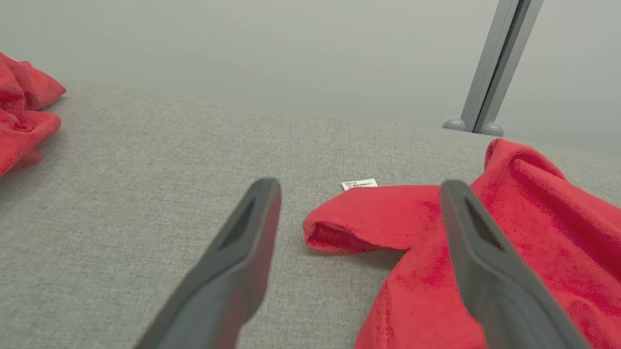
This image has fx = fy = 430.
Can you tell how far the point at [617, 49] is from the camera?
24.0 in
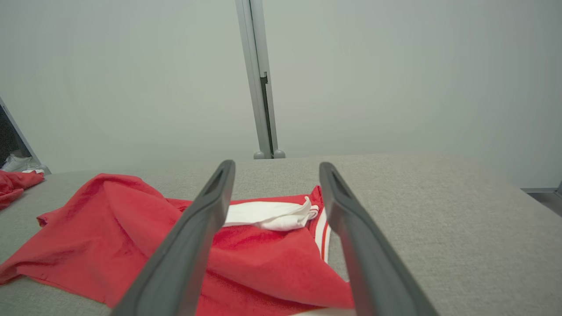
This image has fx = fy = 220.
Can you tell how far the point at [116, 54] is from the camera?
25.7 in
